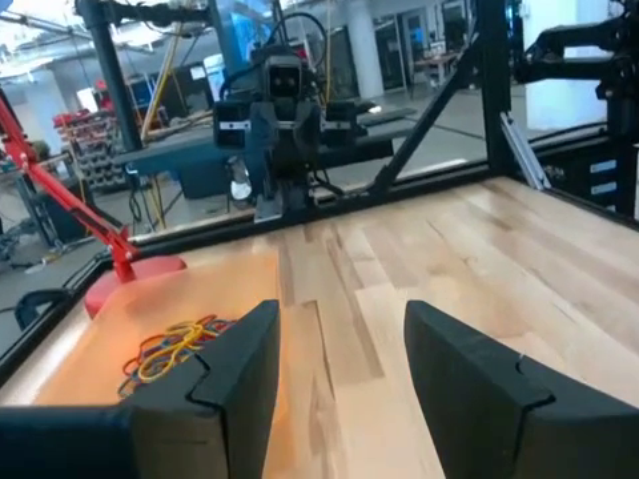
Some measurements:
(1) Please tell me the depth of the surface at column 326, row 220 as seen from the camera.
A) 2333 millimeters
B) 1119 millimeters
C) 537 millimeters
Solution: C) 537 millimeters
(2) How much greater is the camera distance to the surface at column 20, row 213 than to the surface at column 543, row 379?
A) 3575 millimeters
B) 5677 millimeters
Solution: A) 3575 millimeters
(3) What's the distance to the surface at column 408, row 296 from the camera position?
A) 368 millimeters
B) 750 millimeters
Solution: A) 368 millimeters
